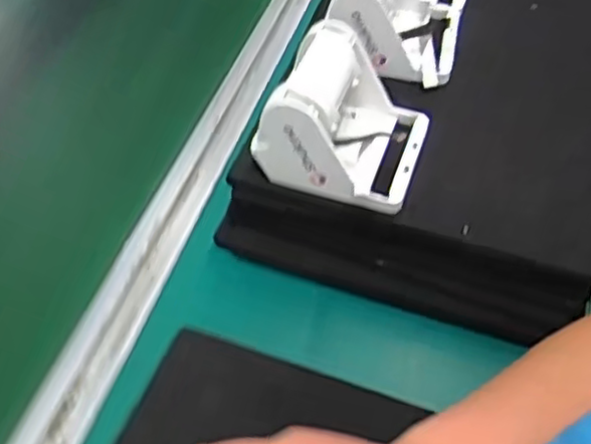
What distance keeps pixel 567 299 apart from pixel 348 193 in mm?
157

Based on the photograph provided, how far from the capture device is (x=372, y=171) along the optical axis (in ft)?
1.490

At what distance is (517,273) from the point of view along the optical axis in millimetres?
456

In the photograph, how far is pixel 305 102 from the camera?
42.7cm

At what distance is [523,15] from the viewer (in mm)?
606

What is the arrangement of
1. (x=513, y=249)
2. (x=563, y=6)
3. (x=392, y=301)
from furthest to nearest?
(x=563, y=6)
(x=392, y=301)
(x=513, y=249)

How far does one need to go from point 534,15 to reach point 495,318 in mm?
290

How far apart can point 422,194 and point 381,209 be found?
1.18 inches

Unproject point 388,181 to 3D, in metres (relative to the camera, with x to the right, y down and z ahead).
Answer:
(0.061, -0.027, 0.459)

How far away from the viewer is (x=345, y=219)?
0.478m

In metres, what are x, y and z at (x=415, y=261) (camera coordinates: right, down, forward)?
(0.082, 0.027, 0.475)

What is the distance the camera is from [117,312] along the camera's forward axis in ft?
1.646

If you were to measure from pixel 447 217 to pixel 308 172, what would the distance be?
0.097 metres

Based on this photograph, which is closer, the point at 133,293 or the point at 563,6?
the point at 133,293

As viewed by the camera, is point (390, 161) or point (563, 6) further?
point (563, 6)

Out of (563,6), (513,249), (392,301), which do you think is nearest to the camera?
(513,249)

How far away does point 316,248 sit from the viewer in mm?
499

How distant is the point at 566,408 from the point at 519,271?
0.368 ft

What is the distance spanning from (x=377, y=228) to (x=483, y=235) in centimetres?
7.0

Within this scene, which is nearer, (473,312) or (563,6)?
(473,312)

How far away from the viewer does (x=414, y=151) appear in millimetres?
487

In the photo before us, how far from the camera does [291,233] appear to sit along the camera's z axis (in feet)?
1.632

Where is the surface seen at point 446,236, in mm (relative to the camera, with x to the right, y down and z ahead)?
(99, 9, 456)
